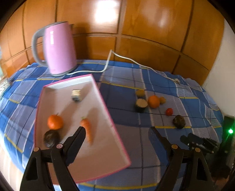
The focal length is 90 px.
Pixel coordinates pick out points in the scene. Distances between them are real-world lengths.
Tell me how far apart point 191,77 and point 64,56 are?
31.53 inches

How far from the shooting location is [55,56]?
0.26 metres

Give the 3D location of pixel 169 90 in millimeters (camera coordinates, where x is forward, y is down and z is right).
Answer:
(356, -56, 238)

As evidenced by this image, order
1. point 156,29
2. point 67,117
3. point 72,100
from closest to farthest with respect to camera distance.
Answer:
point 67,117, point 72,100, point 156,29

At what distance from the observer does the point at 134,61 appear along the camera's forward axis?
0.46 m

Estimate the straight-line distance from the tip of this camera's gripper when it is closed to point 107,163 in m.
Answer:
0.09

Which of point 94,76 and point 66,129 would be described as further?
point 94,76

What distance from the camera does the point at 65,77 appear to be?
1.062 ft

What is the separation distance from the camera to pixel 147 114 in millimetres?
255

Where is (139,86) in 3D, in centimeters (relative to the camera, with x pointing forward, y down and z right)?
(34.1, -6.4, 9.0)

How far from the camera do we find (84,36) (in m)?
0.37

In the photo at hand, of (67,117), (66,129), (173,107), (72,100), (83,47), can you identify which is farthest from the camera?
(83,47)

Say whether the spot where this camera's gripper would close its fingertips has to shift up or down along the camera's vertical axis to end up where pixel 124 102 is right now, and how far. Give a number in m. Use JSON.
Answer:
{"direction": "up", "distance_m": 0.035}

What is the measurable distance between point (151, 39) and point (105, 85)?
0.35 metres

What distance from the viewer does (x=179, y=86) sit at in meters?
0.35

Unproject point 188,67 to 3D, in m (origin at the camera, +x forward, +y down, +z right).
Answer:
(0.432, -0.241, 0.490)

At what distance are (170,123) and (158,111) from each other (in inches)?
2.29

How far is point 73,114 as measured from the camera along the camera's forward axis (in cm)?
21.5

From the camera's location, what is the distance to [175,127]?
23.0 cm

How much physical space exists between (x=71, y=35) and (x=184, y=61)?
2.108 feet

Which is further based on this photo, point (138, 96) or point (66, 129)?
point (138, 96)

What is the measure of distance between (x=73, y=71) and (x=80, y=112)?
0.23m

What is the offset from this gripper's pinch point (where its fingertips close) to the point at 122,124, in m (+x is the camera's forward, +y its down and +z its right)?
(0.090, 0.020, 0.015)

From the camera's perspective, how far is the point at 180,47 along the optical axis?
1.178 feet

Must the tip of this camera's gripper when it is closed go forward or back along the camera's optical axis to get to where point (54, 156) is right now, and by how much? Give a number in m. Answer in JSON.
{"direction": "back", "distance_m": 0.080}

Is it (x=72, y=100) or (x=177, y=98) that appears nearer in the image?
(x=72, y=100)

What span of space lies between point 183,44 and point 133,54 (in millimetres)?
324
